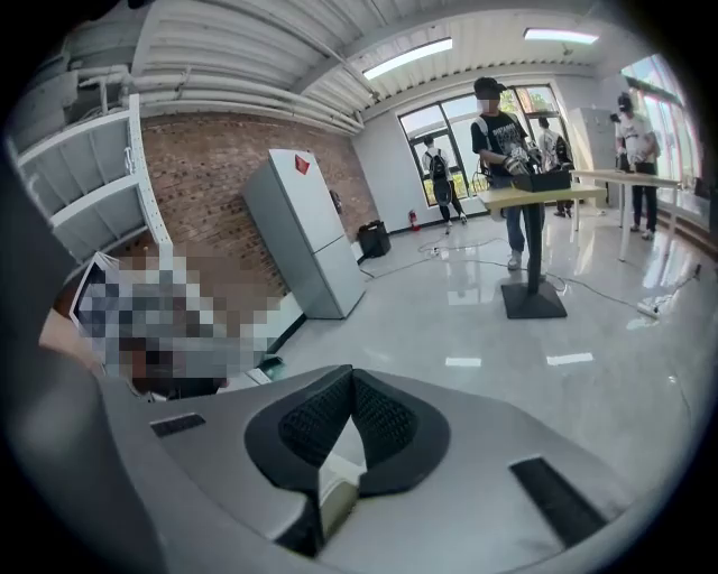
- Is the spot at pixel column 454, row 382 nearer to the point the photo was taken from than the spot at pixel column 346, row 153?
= yes
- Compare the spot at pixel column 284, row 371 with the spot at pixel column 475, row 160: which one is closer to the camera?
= spot at pixel column 284, row 371
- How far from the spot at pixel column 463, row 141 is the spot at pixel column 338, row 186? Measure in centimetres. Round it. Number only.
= 280
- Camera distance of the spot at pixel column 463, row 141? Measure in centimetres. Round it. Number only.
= 245
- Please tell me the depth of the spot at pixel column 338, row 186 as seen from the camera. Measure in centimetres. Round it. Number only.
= 260
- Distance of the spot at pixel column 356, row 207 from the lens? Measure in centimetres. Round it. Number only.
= 304
